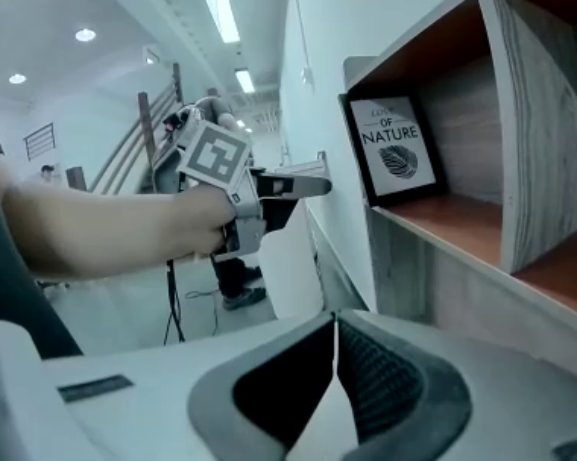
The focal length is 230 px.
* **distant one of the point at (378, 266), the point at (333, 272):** the point at (333, 272)
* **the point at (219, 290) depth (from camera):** 1.82 metres
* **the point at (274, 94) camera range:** 3.93 metres
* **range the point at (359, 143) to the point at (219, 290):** 1.73 metres
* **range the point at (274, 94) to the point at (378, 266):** 4.38 metres
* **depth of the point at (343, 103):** 0.35 metres
